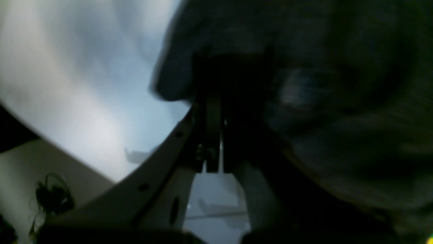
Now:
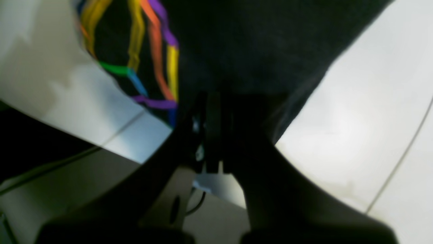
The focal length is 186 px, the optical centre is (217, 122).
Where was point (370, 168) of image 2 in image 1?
out of view
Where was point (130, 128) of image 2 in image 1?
[206, 223]
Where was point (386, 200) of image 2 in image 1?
out of view
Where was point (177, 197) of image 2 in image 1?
on the gripper
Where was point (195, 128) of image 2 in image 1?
on the gripper
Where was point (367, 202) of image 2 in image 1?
out of view
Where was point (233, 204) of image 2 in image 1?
out of view
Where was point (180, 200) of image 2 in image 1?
on the gripper
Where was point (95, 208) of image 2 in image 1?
on the gripper
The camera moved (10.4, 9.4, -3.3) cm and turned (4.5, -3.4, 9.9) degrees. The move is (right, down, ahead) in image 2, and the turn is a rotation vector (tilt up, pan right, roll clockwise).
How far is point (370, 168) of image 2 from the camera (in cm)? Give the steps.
Match in image 1: out of view, so can't triangulate
Estimated depth ≈ 13.0 cm
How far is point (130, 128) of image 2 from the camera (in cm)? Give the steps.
Match in image 1: (206, 223)
Lens distortion: small
With the camera's turn undone = (206, 223) rotated by (-4.5, 3.4, -9.9) degrees = (236, 242)
Parallax in y = 242 - 128 = 114 px
Pixels from centre = 242 - 122 = 120 px
Depth = (focal length × move down - pixels from centre × move ahead) / parallax = (186 × 9.4 - 120 × (-3.3)) / 114 = (1748.4 - (-396)) / 114 = 2144.4 / 114 = 18.8 cm
